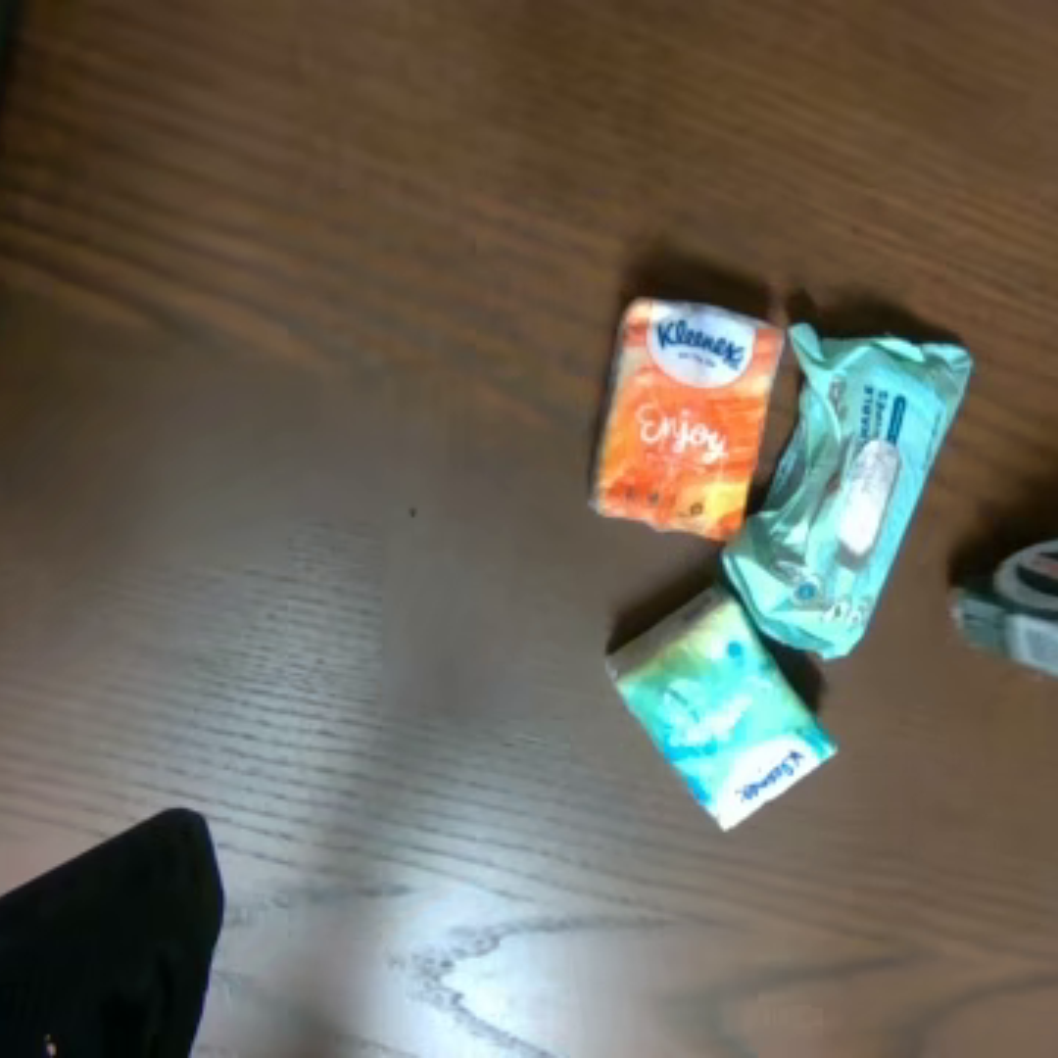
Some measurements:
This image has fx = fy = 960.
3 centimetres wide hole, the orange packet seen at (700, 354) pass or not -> No.
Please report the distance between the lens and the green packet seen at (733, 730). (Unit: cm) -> Its depth is about 33.7 centimetres.
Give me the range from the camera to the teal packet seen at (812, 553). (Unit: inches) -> Approximately 12.9 inches.
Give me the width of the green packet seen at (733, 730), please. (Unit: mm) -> I'd estimate 50 millimetres.
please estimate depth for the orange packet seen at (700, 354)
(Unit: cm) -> I'd estimate 31.3 centimetres.
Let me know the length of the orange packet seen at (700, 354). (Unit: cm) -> About 7.5 centimetres, I think.
